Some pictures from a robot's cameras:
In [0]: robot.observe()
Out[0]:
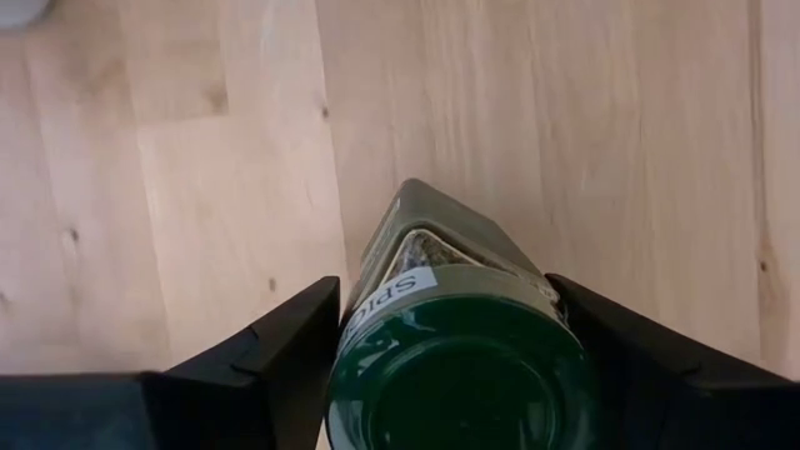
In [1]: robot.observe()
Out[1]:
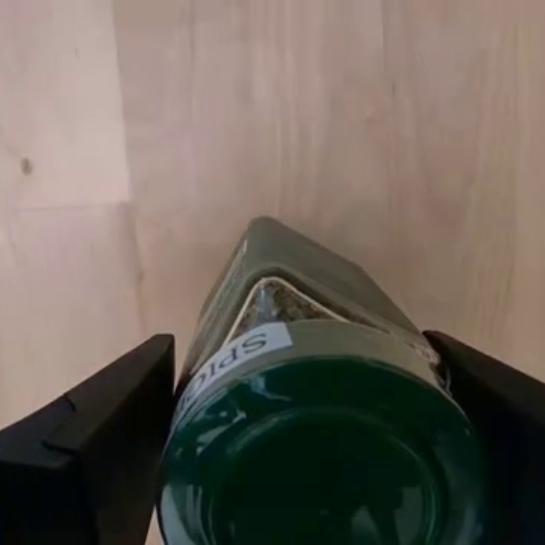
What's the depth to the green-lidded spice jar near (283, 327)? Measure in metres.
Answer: 0.071 metres
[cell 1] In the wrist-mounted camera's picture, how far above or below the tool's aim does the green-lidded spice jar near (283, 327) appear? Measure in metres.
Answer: 0.024 metres up
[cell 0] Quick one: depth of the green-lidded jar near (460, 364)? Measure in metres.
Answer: 0.063 metres
